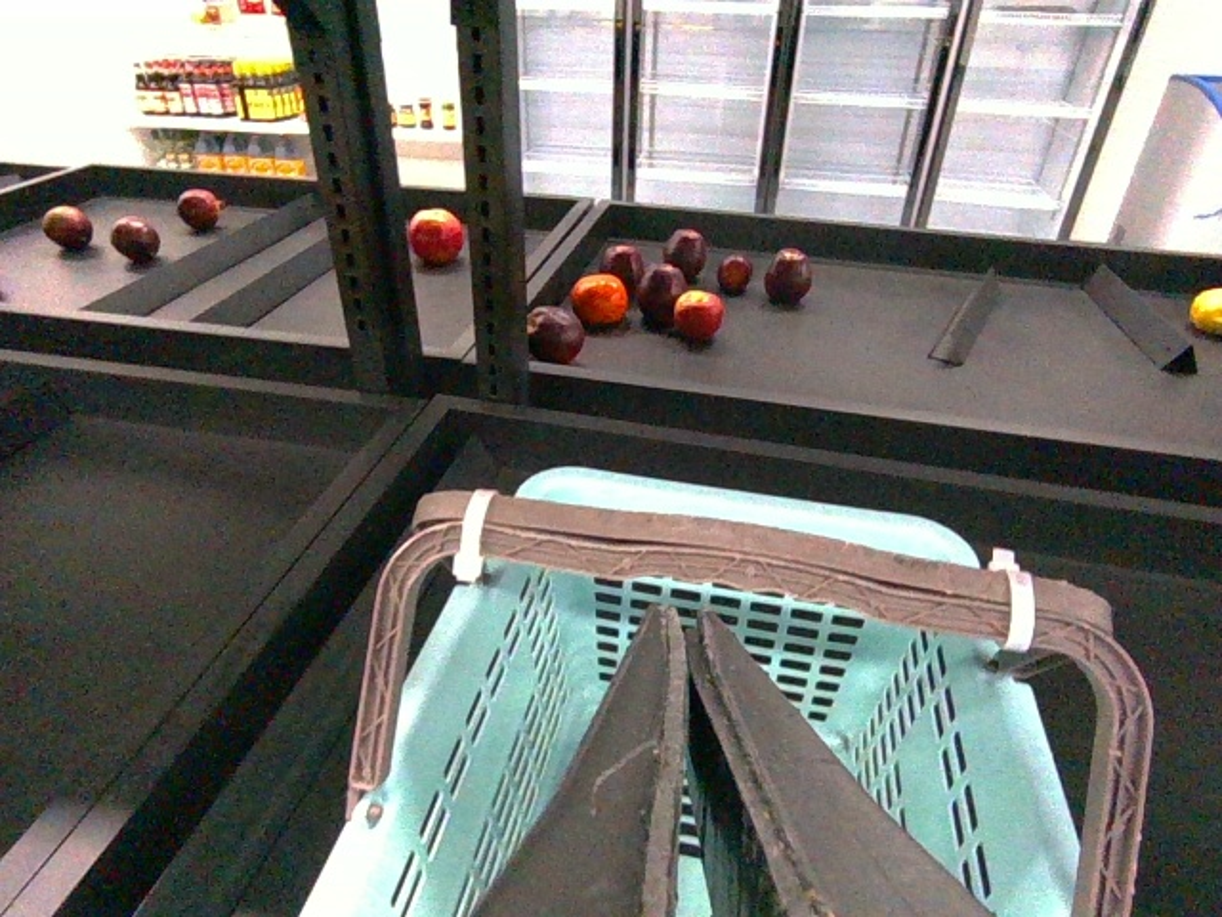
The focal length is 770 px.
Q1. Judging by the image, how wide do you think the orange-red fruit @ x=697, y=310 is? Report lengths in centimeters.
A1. Around 6.9 centimeters across.

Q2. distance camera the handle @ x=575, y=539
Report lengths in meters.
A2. I'd estimate 0.291 meters.

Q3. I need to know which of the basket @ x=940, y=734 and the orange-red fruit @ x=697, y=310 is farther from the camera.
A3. Probably the orange-red fruit.

